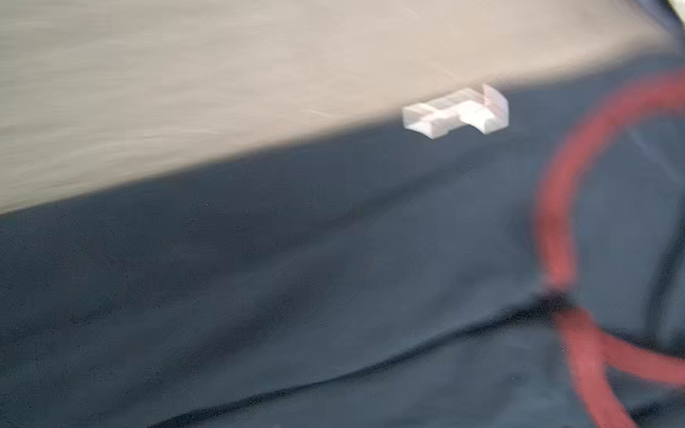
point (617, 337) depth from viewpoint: 21.1 cm
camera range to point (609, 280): 22.0 cm
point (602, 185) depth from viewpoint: 23.7 cm
